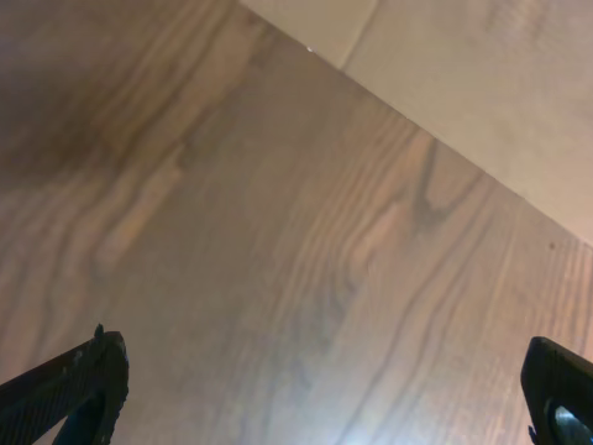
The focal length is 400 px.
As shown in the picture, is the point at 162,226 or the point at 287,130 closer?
the point at 162,226

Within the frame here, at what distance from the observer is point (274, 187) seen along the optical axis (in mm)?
359

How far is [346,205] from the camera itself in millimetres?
370

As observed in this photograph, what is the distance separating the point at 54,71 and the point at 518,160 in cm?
41.9

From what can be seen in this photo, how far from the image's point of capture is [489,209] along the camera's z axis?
0.409 m

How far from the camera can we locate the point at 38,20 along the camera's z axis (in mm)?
344

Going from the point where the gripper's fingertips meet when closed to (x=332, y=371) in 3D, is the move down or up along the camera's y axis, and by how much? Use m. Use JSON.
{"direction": "down", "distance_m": 0.089}

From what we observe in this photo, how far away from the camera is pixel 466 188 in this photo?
40.8cm

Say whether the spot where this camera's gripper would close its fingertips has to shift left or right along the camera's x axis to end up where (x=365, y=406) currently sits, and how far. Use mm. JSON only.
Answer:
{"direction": "right", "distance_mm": 51}

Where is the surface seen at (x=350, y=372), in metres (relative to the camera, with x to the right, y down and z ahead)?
(0.046, 0.126, 0.335)

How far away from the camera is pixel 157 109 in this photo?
35.0 cm

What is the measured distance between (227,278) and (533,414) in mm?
265

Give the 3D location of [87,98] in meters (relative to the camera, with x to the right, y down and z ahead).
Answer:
(-0.170, -0.102, 0.338)

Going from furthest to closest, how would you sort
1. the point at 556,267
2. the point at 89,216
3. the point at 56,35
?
the point at 556,267
the point at 56,35
the point at 89,216

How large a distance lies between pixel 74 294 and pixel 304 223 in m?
0.185

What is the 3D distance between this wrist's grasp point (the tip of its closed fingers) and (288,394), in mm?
247

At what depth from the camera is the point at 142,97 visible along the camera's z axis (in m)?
0.349

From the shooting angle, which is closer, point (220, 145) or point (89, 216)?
point (89, 216)

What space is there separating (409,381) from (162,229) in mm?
246

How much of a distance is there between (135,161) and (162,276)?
0.097 meters

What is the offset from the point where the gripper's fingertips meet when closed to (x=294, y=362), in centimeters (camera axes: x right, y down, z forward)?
(-0.7, 7.9, 23.1)

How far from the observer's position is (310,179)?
36.8 centimetres

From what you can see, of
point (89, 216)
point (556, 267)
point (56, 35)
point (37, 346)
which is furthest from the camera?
point (556, 267)

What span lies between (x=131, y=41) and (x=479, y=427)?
1.519 feet

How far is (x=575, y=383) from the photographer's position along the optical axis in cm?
7.3

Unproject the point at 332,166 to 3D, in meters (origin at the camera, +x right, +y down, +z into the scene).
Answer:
(0.035, -0.053, 0.377)
